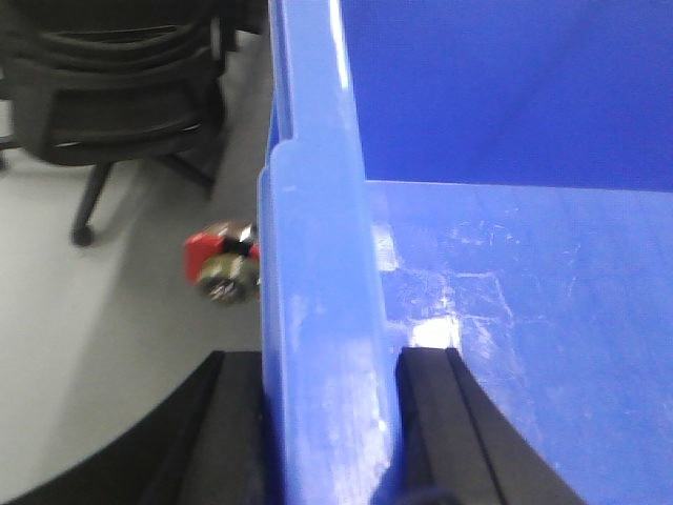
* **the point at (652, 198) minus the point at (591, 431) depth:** 7.0 cm.
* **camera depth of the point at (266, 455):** 8.2 cm.
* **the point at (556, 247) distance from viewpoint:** 32.7 cm.
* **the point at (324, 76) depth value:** 13.7 cm.
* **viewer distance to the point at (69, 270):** 130.4 cm.
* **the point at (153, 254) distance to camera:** 137.1 cm.
